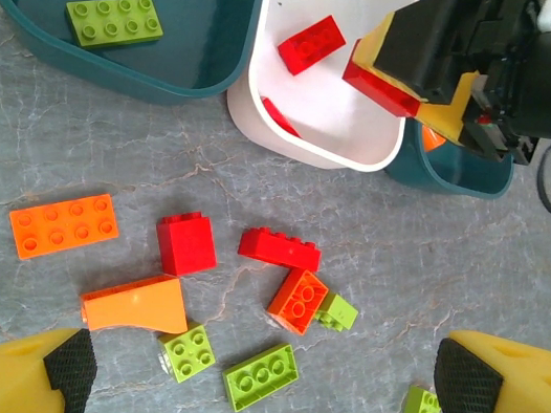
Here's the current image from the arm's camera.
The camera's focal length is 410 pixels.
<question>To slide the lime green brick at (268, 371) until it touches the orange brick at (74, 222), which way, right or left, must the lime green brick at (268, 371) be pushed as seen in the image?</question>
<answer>left</answer>
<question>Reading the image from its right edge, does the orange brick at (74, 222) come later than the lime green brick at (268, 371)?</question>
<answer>yes</answer>
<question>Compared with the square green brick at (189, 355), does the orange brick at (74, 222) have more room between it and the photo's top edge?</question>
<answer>no</answer>
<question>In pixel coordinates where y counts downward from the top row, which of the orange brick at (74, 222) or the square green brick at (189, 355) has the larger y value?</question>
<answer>the square green brick</answer>
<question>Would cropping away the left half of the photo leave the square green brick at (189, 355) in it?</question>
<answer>no</answer>
